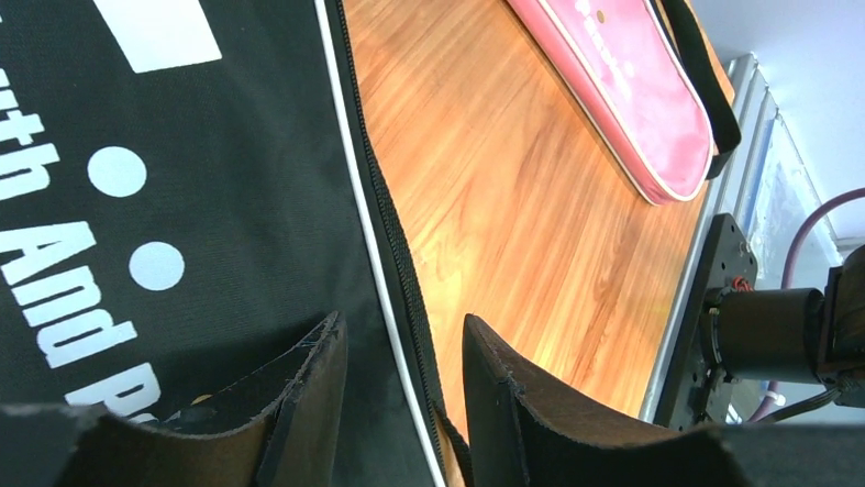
> In the camera's view, which way, right or left, should the black strap near (x=685, y=28) be pushed to move it toward the gripper?
(A) right
(B) left
B
> After a horizontal flip of this photo, the black strap near (x=685, y=28) would be on which side of the gripper: right or left?
(A) right
(B) left
B
